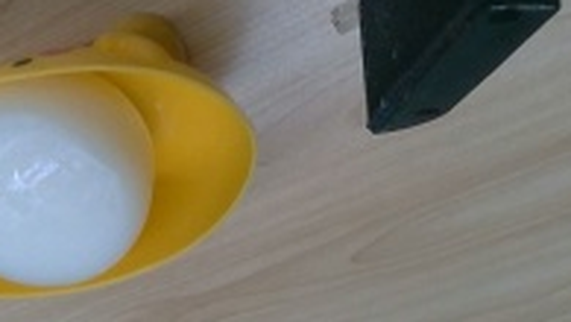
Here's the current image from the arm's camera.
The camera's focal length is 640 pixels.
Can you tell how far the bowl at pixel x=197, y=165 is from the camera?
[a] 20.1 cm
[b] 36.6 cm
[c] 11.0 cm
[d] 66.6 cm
a
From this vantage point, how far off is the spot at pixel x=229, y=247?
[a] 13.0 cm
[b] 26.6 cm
b
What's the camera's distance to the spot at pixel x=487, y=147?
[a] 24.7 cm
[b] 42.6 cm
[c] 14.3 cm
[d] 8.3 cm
a
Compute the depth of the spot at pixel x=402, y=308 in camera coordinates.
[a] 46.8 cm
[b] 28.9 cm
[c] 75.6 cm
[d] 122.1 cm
b
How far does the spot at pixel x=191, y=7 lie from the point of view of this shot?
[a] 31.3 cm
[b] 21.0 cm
b
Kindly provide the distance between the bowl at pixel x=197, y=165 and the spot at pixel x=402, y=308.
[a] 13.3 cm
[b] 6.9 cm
a
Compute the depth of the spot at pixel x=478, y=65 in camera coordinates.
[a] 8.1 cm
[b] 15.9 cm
a
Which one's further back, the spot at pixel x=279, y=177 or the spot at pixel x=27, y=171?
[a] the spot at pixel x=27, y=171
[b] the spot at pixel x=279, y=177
b
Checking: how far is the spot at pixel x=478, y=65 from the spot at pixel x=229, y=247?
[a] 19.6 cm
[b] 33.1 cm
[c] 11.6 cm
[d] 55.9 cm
a
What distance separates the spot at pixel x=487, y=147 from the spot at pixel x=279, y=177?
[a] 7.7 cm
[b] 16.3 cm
a
